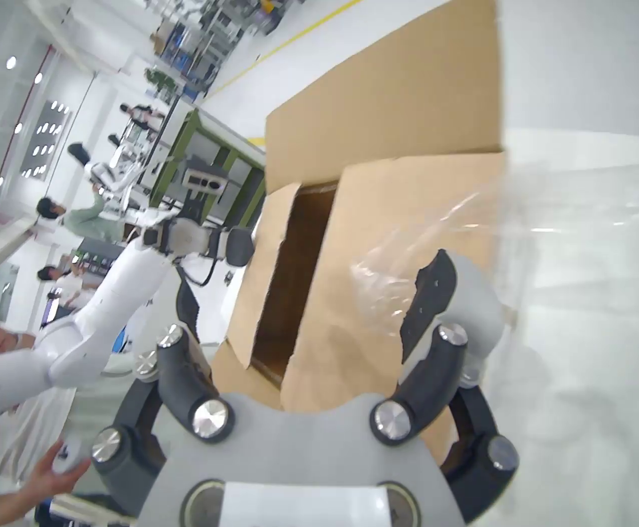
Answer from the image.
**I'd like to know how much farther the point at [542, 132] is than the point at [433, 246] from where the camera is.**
around 10.7 cm

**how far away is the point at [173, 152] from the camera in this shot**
around 144.1 cm

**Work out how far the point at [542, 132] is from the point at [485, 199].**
around 24.4 cm

